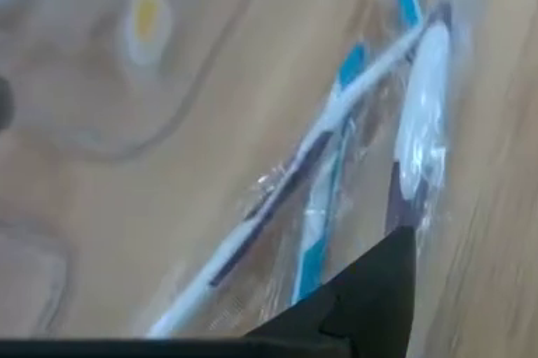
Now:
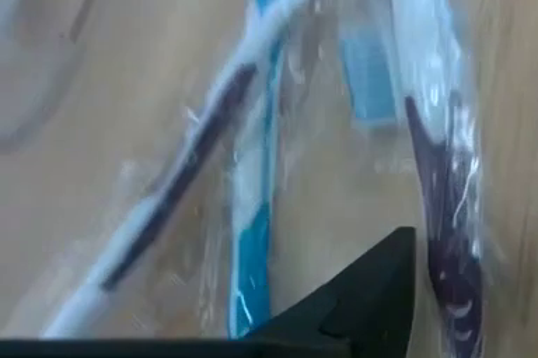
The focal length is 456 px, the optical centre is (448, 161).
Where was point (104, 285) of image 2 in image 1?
[211, 284]
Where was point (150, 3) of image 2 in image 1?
[257, 70]
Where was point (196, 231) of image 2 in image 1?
[279, 246]
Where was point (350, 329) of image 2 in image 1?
on the gripper
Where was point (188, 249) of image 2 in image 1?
[272, 259]
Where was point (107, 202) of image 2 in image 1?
[212, 217]
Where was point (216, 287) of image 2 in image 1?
[291, 290]
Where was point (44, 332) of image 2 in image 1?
[157, 310]
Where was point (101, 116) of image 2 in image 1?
[212, 151]
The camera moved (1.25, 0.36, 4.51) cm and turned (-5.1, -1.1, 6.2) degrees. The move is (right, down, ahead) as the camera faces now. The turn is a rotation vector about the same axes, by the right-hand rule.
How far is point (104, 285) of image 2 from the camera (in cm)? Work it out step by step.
Match in image 1: (211, 284)
Lens distortion: too large to triangulate
Estimated depth: about 11.7 cm
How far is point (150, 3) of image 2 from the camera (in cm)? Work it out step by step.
Match in image 1: (257, 70)
Lens distortion: small
Corrected for the turn = (257, 70) rotated by (5.1, 1.1, -6.2) degrees = (253, 49)
Parallax in x = 253 - 150 = 103 px
Pixels from centre = 253 - 448 = -195 px
Depth = (focal length * move right - pixels from centre * move ahead) / parallax = (456 * 1.25 - (-195) * 4.51) / 103 = (570 - (-879.45)) / 103 = 1449.45 / 103 = 14.1 cm
